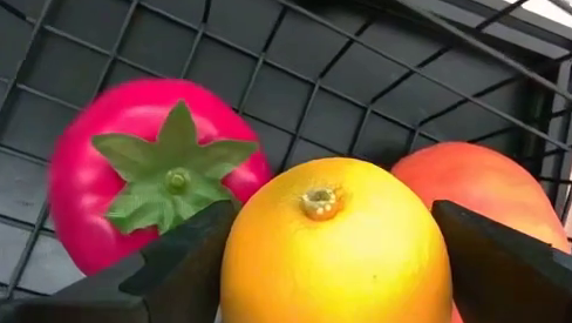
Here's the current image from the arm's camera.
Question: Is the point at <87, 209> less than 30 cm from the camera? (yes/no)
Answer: yes

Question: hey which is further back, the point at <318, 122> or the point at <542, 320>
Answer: the point at <318, 122>

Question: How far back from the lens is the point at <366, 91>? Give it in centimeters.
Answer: 18.9 cm

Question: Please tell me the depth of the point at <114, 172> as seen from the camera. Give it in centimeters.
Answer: 11.7 cm

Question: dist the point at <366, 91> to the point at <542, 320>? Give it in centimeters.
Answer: 14.1 cm

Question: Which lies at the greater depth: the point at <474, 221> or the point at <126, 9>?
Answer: the point at <126, 9>

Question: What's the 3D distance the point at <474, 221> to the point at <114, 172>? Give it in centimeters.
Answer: 10.1 cm

